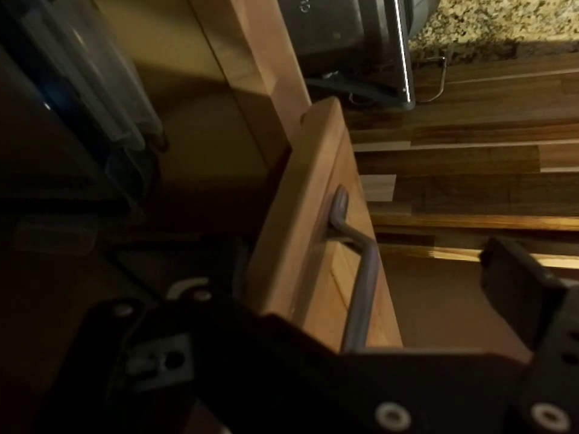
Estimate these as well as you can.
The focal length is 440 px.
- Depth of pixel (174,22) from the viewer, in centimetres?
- 19.5 centimetres
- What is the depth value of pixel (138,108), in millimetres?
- 220 millimetres
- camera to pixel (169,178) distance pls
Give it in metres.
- 0.280 metres
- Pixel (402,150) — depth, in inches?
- 24.5 inches
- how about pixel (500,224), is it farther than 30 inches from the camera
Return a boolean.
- false
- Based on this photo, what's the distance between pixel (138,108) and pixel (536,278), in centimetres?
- 18.7 centimetres
